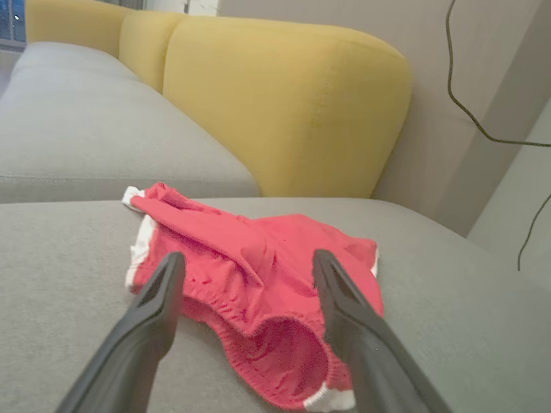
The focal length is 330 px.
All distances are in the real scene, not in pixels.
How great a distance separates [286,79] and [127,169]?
1.246 feet

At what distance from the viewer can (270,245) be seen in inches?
12.23

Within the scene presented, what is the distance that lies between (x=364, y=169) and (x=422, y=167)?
0.409 ft

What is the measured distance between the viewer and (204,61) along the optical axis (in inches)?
40.23

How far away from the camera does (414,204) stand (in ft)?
2.563

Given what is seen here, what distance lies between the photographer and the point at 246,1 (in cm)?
137.8

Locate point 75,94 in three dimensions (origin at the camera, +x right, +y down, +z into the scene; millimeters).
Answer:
(-555, -311, 843)

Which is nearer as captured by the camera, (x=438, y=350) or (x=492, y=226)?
(x=438, y=350)

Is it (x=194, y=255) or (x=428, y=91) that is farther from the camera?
(x=428, y=91)

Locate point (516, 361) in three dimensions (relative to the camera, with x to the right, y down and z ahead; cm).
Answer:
(24.8, 16.0, 34.8)

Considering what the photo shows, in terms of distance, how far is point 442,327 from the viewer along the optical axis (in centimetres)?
35.4

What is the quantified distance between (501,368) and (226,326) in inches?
11.26

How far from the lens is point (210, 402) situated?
0.209 m

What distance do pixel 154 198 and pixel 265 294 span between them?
21.1cm

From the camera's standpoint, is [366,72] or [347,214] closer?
[347,214]

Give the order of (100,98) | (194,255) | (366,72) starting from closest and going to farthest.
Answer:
(194,255), (366,72), (100,98)

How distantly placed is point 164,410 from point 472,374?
0.279 metres

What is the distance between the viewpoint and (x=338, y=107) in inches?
26.41

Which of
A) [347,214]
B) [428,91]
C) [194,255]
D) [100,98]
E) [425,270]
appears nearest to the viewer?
[194,255]

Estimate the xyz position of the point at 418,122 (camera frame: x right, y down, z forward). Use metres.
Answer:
(0.326, -0.194, 0.776)

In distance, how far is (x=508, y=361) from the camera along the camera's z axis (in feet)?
1.128

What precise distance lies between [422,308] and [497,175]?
605 millimetres

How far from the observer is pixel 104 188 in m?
0.548
